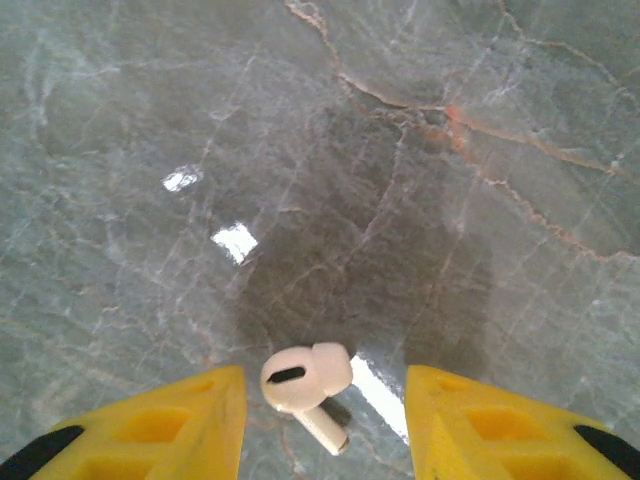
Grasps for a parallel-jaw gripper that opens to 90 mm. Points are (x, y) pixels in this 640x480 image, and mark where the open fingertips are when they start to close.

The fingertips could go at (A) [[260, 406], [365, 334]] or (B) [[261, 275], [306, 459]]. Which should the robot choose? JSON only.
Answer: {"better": "B", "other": "slips"}

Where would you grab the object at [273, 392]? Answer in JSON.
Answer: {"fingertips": [[301, 306], [319, 432]]}

